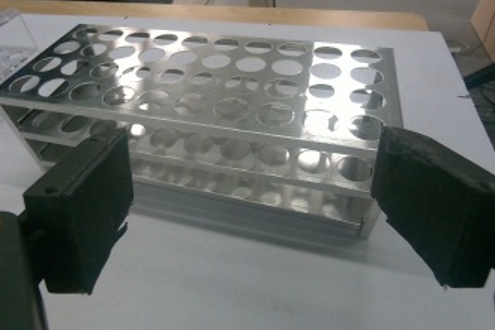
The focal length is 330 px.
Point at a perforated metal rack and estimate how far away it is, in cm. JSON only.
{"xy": [254, 116], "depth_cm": 17.2}
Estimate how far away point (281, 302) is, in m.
0.175
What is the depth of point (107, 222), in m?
0.082
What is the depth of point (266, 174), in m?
0.184
